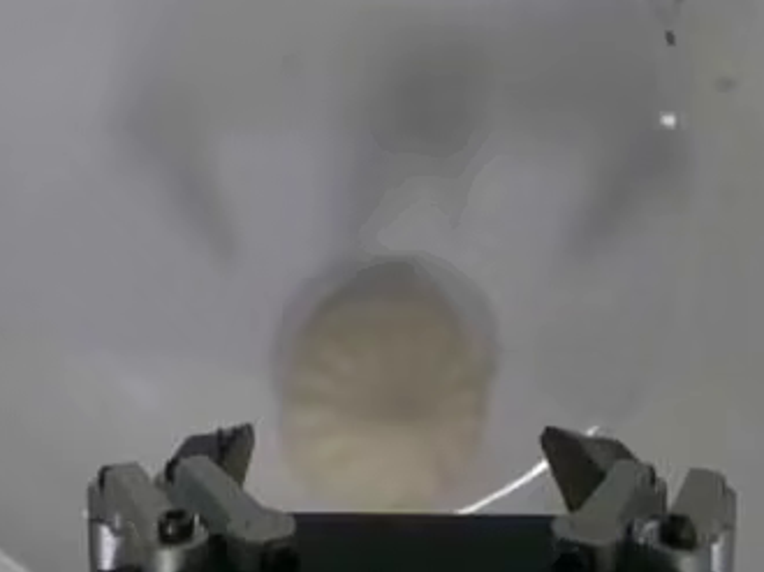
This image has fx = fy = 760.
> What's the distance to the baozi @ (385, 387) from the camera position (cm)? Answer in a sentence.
The camera is separated from the baozi @ (385, 387) by 30.2 cm.
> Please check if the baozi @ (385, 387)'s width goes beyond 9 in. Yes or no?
No
